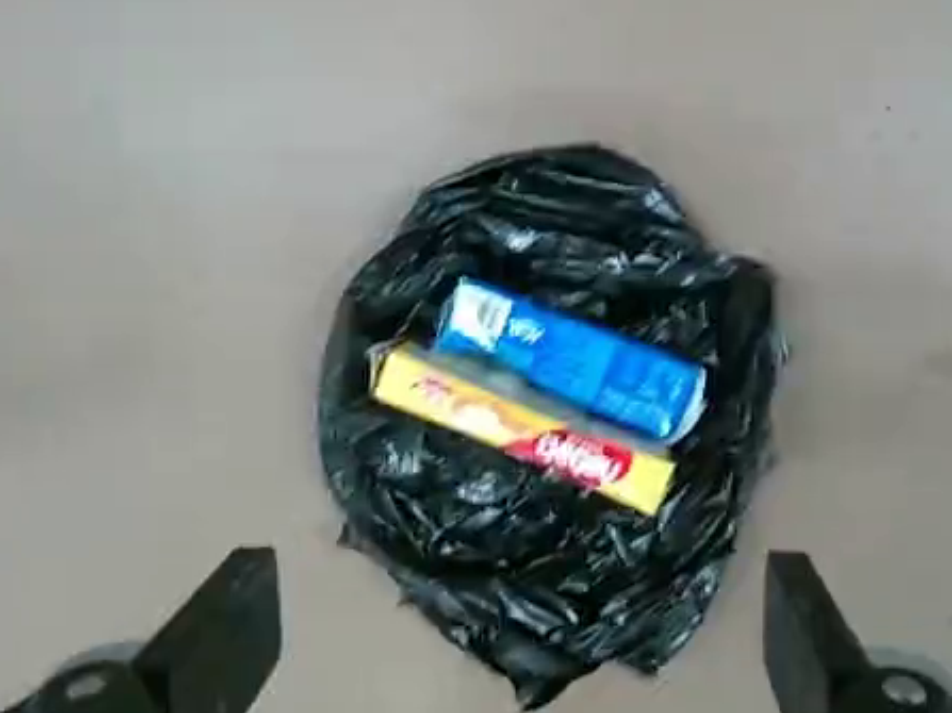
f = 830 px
[request] Suppose the robot's fingers can barely span the black bag at (546, 577). Would they span the blue pack at (620, 379)?
[reply] yes
[request] A tight bounding box around the blue pack at (620, 379) must grow to also include the long yellow-orange pack at (461, 396). Which side edge has to be pushed outward, the right or left one?
[reply] left
[request] To pan the camera from the blue pack at (620, 379) toward the long yellow-orange pack at (461, 396), which way should it turn, right or left?
[reply] left
